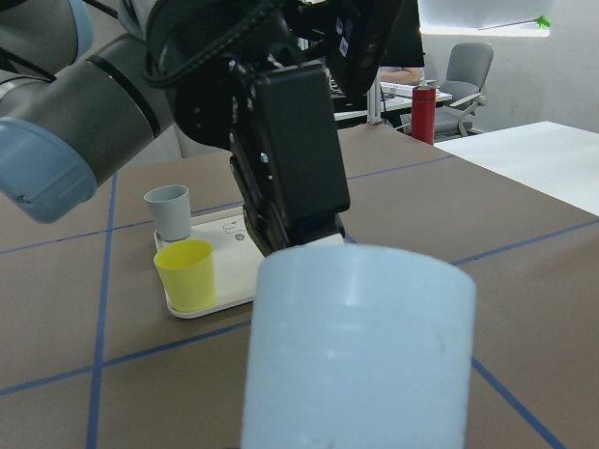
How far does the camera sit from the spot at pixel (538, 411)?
The depth is 0.422 m.
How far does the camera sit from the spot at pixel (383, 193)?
The depth is 0.919 m.
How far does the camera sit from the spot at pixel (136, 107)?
The depth is 0.347 m.
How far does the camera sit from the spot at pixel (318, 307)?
The depth is 0.100 m.
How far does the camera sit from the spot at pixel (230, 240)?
The depth is 0.793 m.
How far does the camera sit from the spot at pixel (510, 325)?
The depth is 0.531 m.
